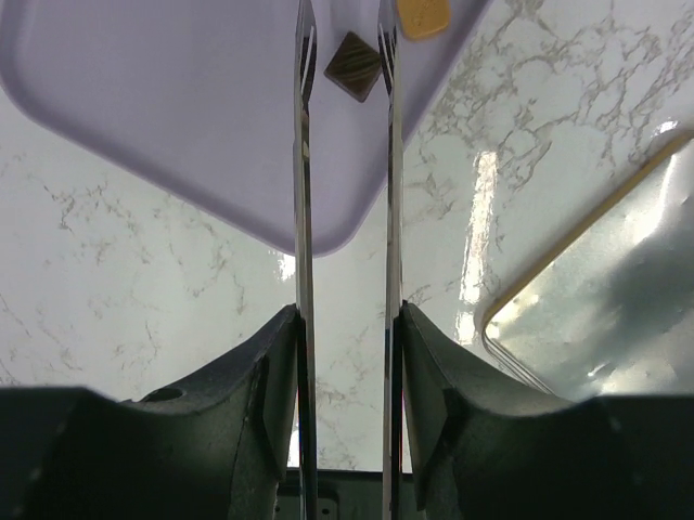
Sideways distance, fingertips to the lilac plastic board @ 171,87? Give it in centimeters. Roughly is fine. Digits only. Count right as positive. -10
Tell me whether the jaws would still fall short of the lilac plastic board @ 171,87 once pushed 30 cm along their axis. Return a boolean. False
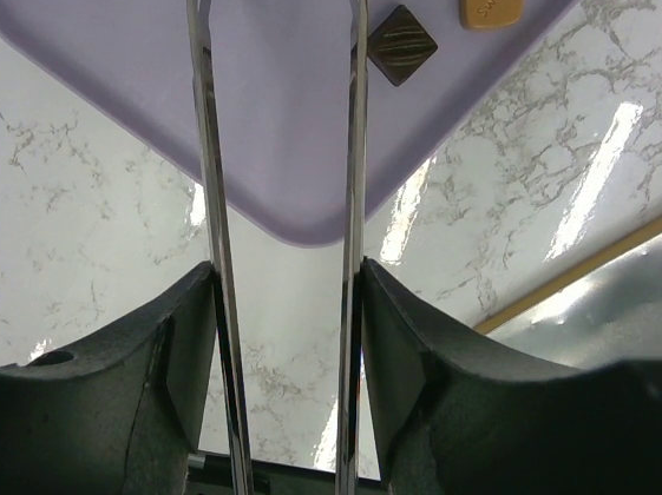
Sideways distance, fingertips to the chocolate @ 400,46? Give it in centimeters. Roughly is fine. Digits only. Use signs: + is right. 5
Tell me whether the jaws would still fall short of the lilac board @ 89,0 once pushed 7 cm along their axis. Return a boolean. True
